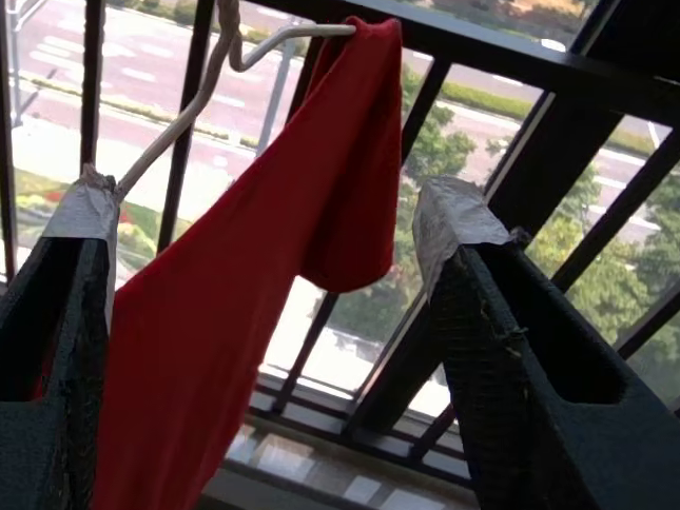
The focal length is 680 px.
How far off is the surface at <431, 498> from whoever took this picture?
(1) 30.5 centimeters
(2) 61.2 centimeters
(3) 15.2 centimeters
(4) 122.7 centimeters
=> 4
Measured from the camera, is the surface at <410, 479> farther than the surface at <197, 174>?
(1) Yes
(2) No
=> 1
Can you tell me which is farther away, the surface at <268, 409> or the surface at <3, 50>?
(1) the surface at <268, 409>
(2) the surface at <3, 50>
=> 1
From this vantage point, how far off is the surface at <433, 473>?
(1) 120.1 centimeters
(2) 56.5 centimeters
=> 1
Distance from the surface at <433, 473> to the surface at <268, 409>?
(1) 63.6 centimeters
(2) 13.6 centimeters
(3) 29.4 centimeters
=> 3
